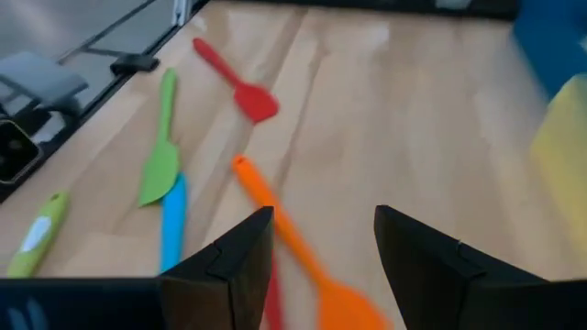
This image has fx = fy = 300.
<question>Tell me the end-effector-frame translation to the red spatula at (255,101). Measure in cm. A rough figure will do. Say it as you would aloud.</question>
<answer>left: six centimetres / up: one centimetre / forward: twenty-four centimetres</answer>
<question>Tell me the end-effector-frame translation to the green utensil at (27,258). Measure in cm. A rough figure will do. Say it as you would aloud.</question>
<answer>left: twenty centimetres / down: eight centimetres / forward: eight centimetres</answer>
